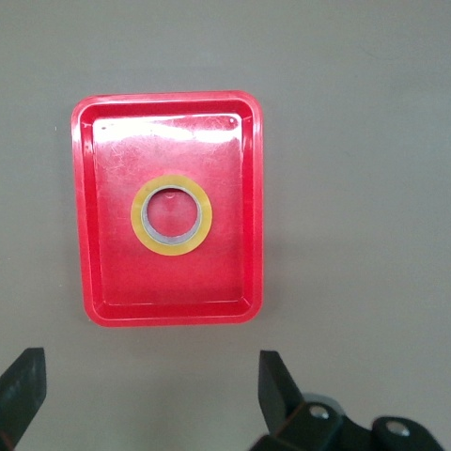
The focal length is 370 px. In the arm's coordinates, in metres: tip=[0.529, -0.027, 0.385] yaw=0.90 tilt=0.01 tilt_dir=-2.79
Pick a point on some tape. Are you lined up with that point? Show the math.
Tape: pixel (160, 243)
Going straight down, the gripper lands at: (172, 241)
Gap right in the image ≈ -0.017 m
Gap up in the image ≈ -0.002 m
Image right, in the arm's axes = (cos(yaw), sin(yaw)) = (cos(0.90), sin(0.90)) = (0.622, 0.783)
Image up, in the arm's axes = (-sin(yaw), cos(yaw)) = (-0.783, 0.622)
Move = gap right × image right + gap up × image up = -0.017 × (0.622, 0.783) + (-0.002) × (-0.783, 0.622) = (-0.009, -0.015) m
New position = tip + move = (0.529, -0.027) + (-0.009, -0.015) = (0.520, -0.042) m
Length of the move = √((-0.009)² + (-0.015)²) = 0.017 m
Lined up (within 0.02 m)? 0.017 < 0.02, so yes
